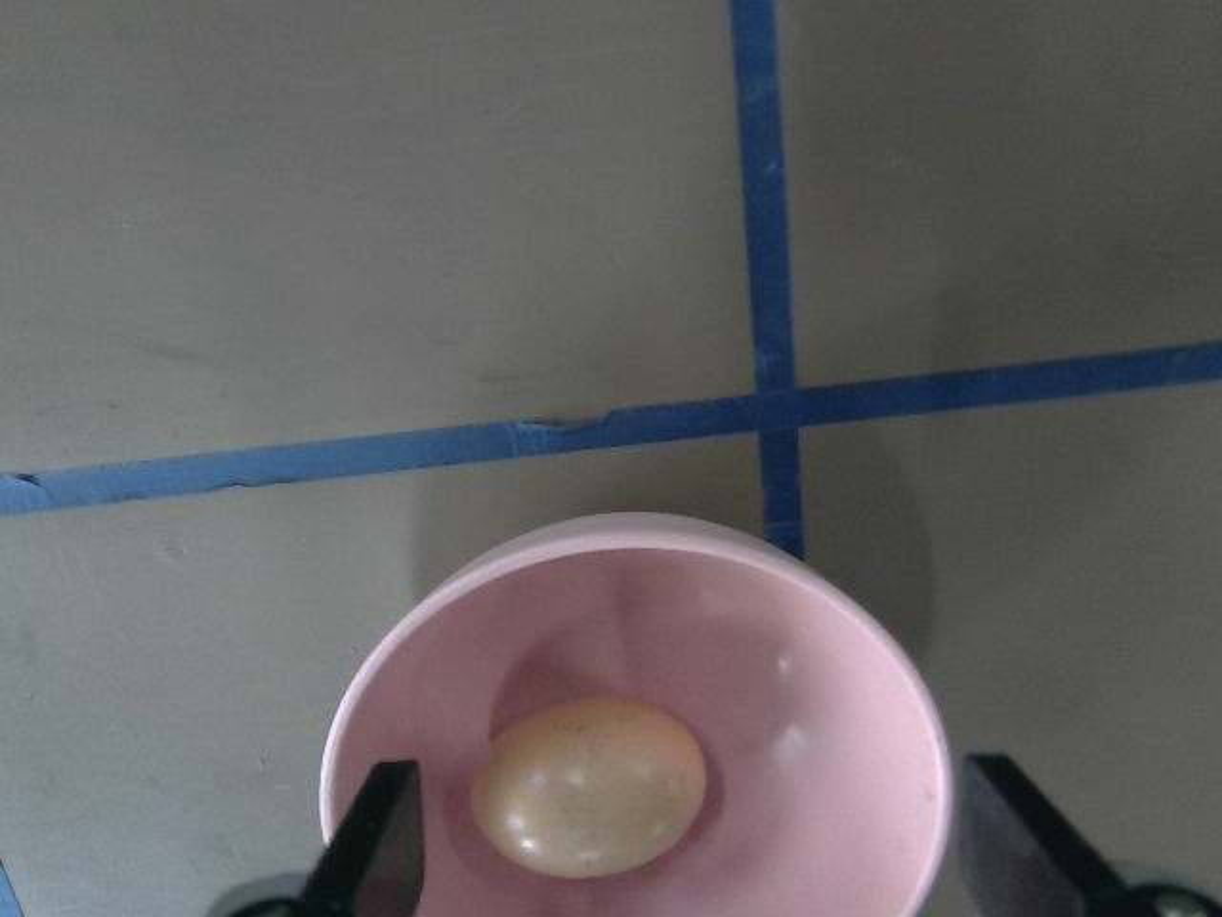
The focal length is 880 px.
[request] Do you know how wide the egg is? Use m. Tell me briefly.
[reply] I'd estimate 0.058 metres.
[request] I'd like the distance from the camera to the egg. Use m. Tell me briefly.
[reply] Approximately 0.212 metres.
